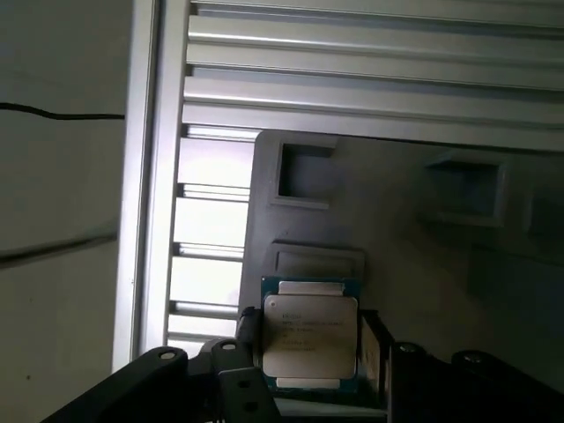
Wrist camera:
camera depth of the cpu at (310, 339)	15.5cm
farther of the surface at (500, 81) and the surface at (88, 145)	the surface at (88, 145)
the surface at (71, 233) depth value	105.4cm
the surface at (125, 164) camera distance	23.1cm
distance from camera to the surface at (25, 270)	106.4cm
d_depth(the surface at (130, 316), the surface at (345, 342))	7.9cm
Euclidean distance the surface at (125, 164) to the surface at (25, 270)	110.1cm
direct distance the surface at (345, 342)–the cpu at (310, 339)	1.6cm
